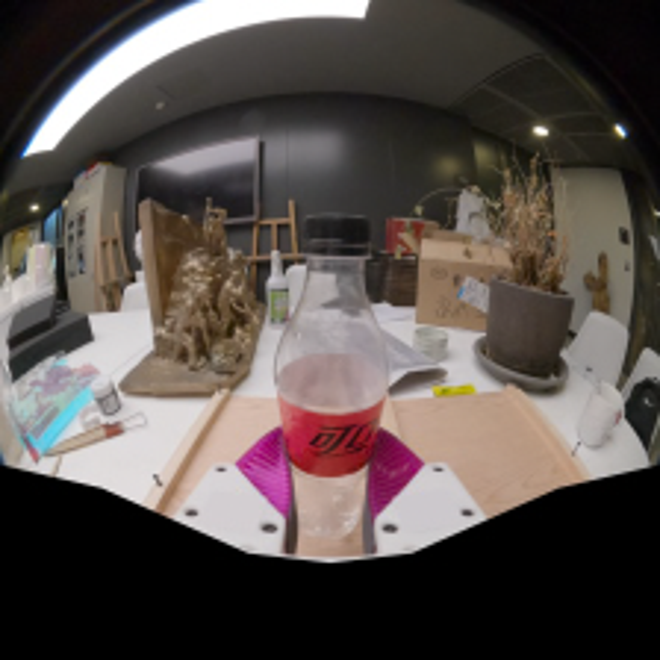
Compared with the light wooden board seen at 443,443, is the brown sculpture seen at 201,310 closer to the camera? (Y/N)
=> N
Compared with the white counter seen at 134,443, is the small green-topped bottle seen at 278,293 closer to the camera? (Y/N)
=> N
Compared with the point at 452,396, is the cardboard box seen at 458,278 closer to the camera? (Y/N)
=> N
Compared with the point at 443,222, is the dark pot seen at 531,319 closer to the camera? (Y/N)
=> Y
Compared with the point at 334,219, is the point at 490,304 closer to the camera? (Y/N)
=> N
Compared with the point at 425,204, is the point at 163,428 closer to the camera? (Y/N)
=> Y
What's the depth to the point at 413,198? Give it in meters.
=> ~2.19 m
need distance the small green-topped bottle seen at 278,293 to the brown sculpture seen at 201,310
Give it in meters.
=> ~0.29 m
